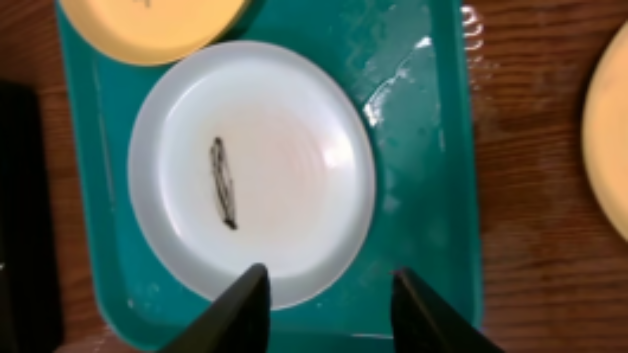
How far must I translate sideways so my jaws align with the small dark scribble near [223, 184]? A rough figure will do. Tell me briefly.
Maybe 81 millimetres left.
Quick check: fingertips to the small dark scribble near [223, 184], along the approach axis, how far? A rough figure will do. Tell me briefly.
About 162 millimetres, forward only.
